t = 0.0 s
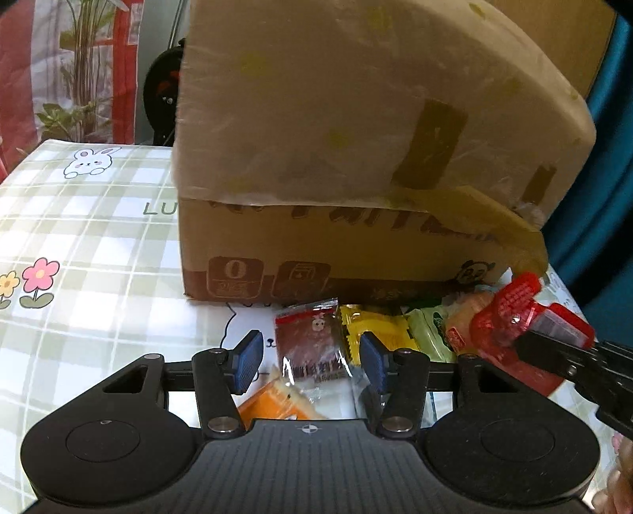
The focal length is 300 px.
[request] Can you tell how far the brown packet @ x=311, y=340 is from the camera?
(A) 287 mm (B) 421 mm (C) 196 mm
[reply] (C)
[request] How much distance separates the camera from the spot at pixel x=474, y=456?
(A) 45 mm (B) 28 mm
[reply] (A)
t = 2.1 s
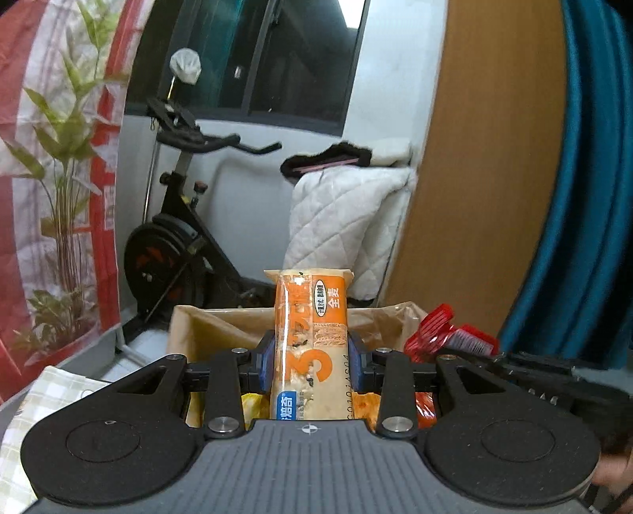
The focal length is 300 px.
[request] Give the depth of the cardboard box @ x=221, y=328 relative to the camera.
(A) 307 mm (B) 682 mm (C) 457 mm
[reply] (A)
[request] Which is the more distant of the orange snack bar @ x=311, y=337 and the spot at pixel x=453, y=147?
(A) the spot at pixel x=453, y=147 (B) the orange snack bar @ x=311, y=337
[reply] (A)
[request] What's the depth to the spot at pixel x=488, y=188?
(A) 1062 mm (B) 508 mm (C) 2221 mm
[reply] (B)
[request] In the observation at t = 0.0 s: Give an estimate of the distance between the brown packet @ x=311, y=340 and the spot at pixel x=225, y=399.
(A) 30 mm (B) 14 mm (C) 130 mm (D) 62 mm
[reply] (C)
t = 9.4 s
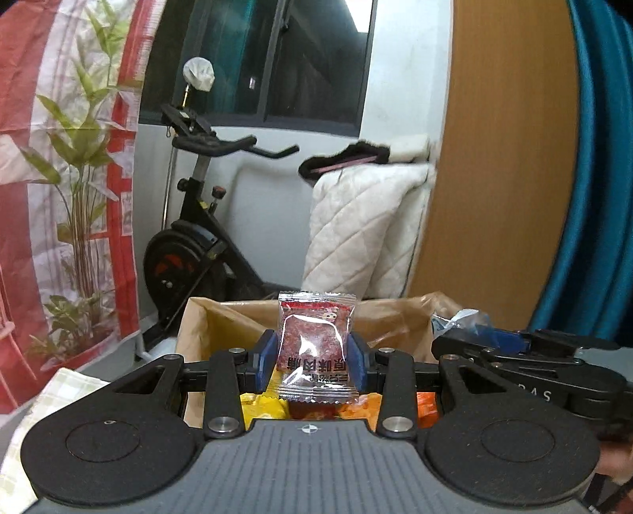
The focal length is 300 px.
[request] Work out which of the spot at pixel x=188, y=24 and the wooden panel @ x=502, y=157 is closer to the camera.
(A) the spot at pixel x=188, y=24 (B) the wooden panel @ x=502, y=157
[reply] (B)
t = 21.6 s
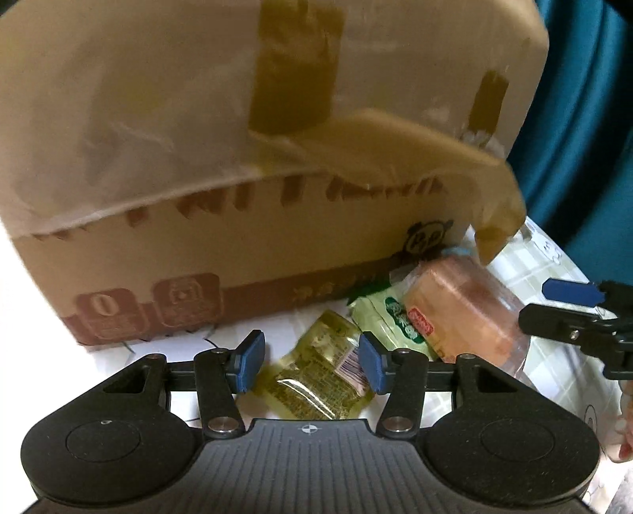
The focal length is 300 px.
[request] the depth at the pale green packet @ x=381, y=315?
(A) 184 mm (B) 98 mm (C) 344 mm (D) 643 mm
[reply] (A)
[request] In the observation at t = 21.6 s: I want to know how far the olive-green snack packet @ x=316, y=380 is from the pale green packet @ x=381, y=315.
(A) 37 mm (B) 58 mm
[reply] (B)
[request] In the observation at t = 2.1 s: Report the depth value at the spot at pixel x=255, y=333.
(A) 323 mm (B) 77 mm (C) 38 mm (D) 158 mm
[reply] (A)
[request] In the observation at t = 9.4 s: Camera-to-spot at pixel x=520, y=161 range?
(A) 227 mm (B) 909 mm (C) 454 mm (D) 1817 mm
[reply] (C)
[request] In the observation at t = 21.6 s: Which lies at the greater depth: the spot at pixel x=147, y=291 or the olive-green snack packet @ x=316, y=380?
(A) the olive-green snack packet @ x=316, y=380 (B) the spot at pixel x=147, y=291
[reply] (A)
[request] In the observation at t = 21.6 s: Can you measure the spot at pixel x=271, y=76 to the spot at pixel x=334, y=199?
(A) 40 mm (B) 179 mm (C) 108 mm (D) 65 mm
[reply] (D)
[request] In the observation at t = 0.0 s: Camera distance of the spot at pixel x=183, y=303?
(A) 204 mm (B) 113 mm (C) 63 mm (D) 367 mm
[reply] (A)
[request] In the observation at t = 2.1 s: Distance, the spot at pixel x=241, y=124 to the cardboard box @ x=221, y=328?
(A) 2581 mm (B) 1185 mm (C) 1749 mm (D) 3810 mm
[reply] (B)
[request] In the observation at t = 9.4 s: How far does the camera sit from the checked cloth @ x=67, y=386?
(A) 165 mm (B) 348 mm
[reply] (B)
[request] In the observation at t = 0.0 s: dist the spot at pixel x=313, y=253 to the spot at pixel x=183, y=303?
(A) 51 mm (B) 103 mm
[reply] (B)
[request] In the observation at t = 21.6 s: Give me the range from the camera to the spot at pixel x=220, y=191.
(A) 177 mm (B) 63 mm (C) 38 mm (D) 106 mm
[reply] (D)
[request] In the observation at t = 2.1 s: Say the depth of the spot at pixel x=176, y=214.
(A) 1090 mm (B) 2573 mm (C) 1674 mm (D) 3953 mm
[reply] (A)
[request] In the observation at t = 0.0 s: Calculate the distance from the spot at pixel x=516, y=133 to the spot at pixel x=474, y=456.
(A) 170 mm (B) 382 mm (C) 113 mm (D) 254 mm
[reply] (A)
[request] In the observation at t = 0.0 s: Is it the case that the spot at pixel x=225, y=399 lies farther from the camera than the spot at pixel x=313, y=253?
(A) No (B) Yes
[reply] (A)
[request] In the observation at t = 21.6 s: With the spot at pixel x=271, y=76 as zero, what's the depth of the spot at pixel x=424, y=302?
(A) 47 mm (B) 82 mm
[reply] (B)
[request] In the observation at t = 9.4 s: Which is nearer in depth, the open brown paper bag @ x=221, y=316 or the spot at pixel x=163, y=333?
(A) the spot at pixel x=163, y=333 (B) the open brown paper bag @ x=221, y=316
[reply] (B)
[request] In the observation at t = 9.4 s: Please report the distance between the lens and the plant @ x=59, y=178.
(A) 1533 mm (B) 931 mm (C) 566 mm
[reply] (C)
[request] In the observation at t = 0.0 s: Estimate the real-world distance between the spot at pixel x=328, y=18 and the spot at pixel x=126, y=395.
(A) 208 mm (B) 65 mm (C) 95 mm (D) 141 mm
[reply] (D)
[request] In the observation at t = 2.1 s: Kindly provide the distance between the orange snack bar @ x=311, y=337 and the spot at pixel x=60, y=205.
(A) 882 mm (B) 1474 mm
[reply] (A)
